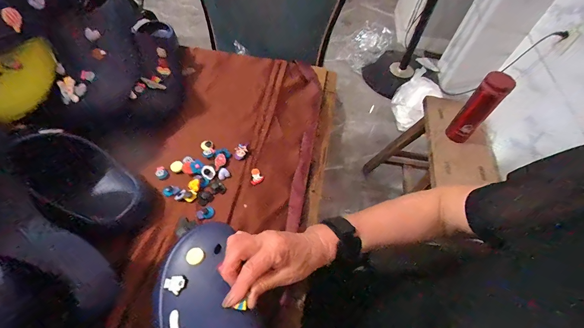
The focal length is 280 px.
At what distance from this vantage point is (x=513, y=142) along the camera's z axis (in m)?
1.093

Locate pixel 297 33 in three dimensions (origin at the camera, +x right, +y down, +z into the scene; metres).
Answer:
(0.012, -0.300, 0.635)

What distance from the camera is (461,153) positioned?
2.326 feet

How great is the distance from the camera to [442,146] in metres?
0.724

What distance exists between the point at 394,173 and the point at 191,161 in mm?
875

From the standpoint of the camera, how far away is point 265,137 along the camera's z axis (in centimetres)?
52.2

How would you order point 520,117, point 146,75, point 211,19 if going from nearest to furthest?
point 146,75, point 211,19, point 520,117

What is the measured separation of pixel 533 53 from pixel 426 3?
48.5 cm

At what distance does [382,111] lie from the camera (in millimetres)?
1484

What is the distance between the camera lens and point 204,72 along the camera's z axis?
0.621 meters

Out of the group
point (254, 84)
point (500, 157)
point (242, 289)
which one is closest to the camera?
point (242, 289)

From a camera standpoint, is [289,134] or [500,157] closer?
[289,134]

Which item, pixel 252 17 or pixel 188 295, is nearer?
pixel 188 295

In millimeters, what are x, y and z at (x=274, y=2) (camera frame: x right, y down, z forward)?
(-38, -351, 601)

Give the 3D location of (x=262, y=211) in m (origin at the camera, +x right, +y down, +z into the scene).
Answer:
(-0.046, 0.075, 0.439)

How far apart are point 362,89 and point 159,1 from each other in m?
1.353

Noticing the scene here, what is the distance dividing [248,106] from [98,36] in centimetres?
27.3

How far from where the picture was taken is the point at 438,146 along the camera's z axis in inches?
28.61

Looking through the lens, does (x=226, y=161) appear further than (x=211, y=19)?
No

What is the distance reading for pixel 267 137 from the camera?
0.524 metres

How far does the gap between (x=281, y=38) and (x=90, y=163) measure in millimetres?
463

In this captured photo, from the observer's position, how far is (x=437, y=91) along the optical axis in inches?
48.32

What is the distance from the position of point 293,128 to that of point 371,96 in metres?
1.079
